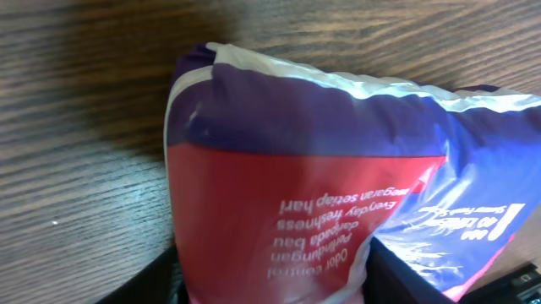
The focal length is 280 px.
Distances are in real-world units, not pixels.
Please estimate how far the point at 201,288 lies from the point at 400,58. Use a full sentence.
Answer:
In the real scene, the point at 201,288 and the point at 400,58 are separated by 110 mm, point to point.
Is the point at 310,232 less than 150 mm from the camera?
Answer:
Yes.
Depth estimate for the point at 499,44, please. Use a full sentence.
Answer:
The distance from the camera to the point at 499,44 is 125 mm.
Looking at this photo, what's the depth of the point at 268,241? Tell me briefly.
Answer:
The depth of the point at 268,241 is 62 mm.
